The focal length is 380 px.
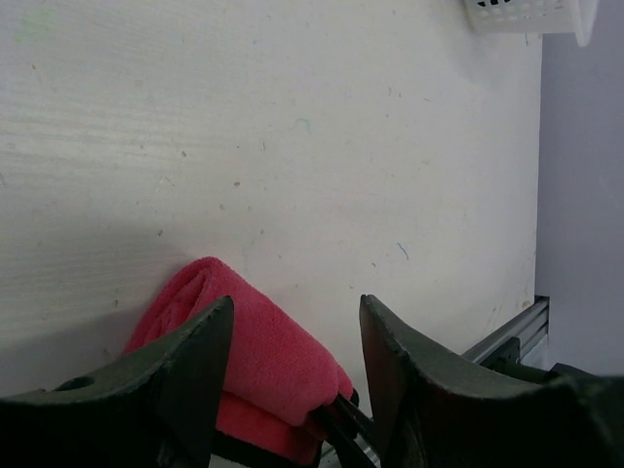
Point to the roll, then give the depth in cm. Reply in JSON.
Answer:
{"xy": [264, 352], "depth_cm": 18.3}

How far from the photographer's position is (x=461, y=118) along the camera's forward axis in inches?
16.22

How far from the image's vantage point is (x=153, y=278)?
0.18 metres

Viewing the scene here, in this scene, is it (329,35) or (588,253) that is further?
(588,253)

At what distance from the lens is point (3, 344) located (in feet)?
0.45

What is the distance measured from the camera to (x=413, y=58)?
334 millimetres

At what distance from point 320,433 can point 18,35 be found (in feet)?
0.74

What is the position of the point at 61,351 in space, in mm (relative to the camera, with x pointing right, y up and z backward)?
(-103, -46, -150)

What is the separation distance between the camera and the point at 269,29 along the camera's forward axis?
21.8cm

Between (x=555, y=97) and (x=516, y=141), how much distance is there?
0.20 metres

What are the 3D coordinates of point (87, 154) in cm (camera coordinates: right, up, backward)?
(-9.4, 3.4, -15.4)

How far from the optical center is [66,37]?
0.15 metres

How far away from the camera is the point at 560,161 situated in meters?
0.66

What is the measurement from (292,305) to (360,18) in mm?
213

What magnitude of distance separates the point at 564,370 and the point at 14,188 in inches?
20.99

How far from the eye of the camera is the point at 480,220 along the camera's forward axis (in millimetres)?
462

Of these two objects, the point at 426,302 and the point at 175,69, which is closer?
the point at 175,69

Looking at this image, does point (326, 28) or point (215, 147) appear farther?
point (326, 28)
